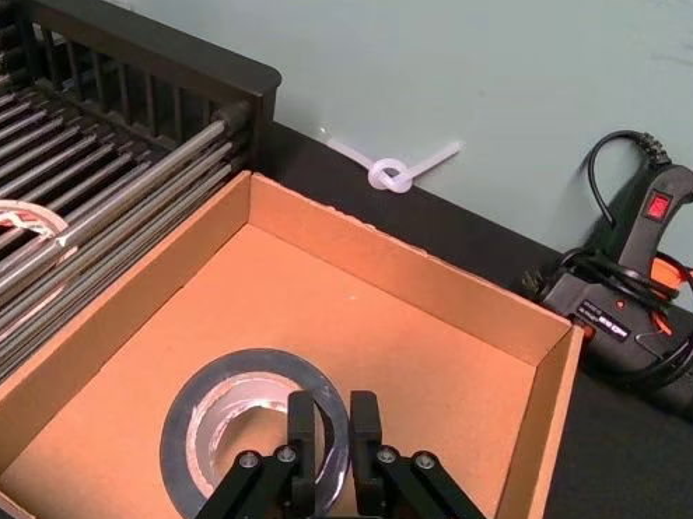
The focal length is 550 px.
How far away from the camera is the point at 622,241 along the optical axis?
11.40 inches

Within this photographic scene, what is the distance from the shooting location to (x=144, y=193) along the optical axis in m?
0.249

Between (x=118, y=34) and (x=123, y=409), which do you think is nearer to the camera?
(x=123, y=409)

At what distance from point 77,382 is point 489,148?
0.268 m

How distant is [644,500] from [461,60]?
24.5 centimetres

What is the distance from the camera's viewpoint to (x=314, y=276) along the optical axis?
322 millimetres

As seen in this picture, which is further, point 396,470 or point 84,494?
point 84,494

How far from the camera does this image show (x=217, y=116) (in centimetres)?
28.6

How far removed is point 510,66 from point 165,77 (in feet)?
0.652

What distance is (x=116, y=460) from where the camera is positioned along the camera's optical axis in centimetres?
23.1

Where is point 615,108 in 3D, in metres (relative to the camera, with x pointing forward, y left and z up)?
(0.298, -0.143, 0.081)

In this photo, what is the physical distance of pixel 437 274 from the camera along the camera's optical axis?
297mm

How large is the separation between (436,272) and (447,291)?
0.52 inches

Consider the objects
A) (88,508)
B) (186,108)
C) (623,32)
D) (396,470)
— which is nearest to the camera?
(396,470)

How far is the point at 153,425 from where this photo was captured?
245mm

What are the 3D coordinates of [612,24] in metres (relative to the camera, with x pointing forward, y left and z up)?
(0.275, -0.131, 0.116)

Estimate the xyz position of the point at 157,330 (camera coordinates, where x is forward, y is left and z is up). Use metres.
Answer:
(0.279, 0.097, -0.037)

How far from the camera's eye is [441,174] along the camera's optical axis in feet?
1.249

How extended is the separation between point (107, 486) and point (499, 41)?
0.970 feet

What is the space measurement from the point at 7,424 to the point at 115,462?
0.150ft

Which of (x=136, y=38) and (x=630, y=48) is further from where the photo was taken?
(x=136, y=38)

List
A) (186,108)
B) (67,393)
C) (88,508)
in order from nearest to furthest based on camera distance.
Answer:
(88,508), (67,393), (186,108)

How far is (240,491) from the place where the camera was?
0.471 feet
